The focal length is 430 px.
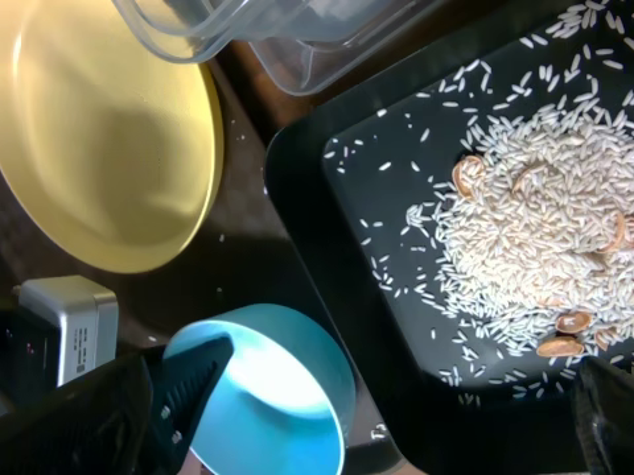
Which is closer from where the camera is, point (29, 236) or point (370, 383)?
point (370, 383)

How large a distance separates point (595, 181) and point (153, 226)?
0.253m

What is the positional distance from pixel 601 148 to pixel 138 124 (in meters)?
0.250

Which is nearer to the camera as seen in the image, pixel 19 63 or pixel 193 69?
pixel 193 69

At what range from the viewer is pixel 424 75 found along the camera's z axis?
0.185 m

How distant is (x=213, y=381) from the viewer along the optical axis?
0.274 m

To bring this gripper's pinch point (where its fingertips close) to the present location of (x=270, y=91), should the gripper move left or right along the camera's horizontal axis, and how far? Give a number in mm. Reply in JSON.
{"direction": "left", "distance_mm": 32}

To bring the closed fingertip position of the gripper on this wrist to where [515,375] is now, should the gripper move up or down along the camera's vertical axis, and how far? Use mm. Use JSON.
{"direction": "down", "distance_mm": 37}

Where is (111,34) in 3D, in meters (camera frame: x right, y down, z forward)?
(-0.118, -0.117, 0.256)

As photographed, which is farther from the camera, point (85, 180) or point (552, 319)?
point (85, 180)

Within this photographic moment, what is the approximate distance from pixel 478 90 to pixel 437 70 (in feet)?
0.065

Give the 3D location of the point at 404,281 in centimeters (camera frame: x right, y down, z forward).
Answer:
(4.7, 2.3, 22.4)

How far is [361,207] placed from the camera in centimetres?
22.2

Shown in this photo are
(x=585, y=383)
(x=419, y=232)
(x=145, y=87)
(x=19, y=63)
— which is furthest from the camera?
(x=19, y=63)

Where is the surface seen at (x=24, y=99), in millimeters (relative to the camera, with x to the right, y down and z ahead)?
(-193, -92, 300)

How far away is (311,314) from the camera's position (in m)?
0.257

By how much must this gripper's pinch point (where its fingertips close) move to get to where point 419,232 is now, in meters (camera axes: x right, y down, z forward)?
(0.043, -0.037, 0.117)

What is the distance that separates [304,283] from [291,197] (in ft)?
0.206

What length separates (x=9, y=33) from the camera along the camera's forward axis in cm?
27.9

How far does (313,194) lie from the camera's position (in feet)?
0.728

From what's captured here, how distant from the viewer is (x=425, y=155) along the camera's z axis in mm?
198

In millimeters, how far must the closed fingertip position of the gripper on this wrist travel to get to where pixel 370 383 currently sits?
129

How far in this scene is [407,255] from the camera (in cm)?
21.9

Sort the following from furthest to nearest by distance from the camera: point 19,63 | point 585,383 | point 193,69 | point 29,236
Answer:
1. point 29,236
2. point 19,63
3. point 193,69
4. point 585,383

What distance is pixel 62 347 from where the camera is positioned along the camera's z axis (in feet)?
0.601

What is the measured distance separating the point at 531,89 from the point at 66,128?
0.284 metres

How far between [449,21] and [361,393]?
8.17 inches
